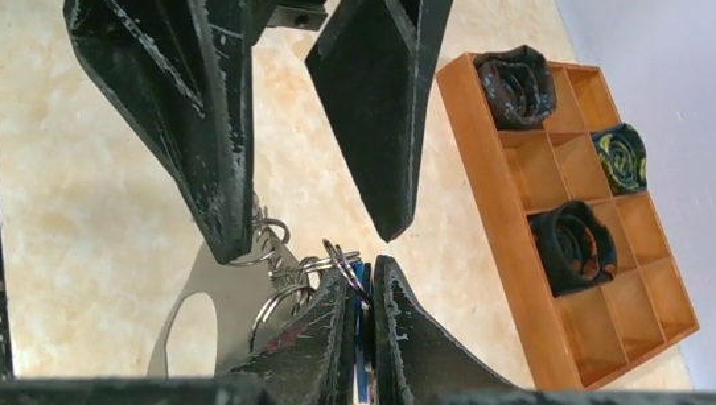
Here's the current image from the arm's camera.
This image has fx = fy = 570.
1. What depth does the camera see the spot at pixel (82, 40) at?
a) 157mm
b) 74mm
a
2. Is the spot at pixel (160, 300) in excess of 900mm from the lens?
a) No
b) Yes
a
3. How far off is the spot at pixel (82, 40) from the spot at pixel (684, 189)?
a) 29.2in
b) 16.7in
a
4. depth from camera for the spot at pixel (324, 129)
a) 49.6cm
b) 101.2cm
a
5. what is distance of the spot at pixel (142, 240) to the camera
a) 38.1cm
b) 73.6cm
a
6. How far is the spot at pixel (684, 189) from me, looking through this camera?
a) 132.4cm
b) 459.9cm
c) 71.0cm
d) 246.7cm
c
